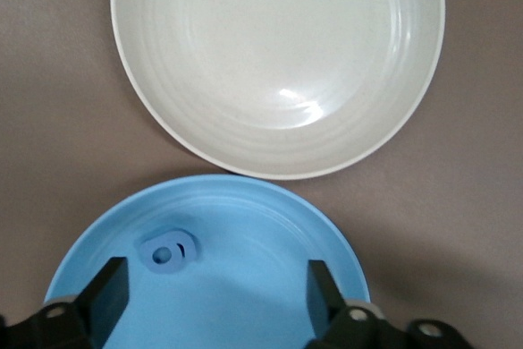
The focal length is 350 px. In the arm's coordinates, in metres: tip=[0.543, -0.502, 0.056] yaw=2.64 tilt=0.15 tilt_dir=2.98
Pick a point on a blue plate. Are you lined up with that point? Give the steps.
Blue plate: at (233, 303)
Spot straight below the gripper: (211, 243)
Gap right in the picture ≈ 0.013 m
Gap up in the picture ≈ -0.041 m
Picture right, in the arm's axes = (cos(yaw), sin(yaw)) = (cos(2.64), sin(2.64)) = (-0.877, 0.481)
Picture up, in the arm's axes = (-sin(yaw), cos(yaw)) = (-0.481, -0.877)
Move = gap right × picture right + gap up × picture up = 0.013 × (-0.877, 0.481) + (-0.041) × (-0.481, -0.877) = (0.008, 0.042) m
New position = tip + move = (0.543, -0.502) + (0.008, 0.042) = (0.551, -0.460) m
Length of the move = √(0.008² + 0.042²) = 0.043 m
Lined up (within 0.02 m)? 0.043 ≥ 0.02, so no
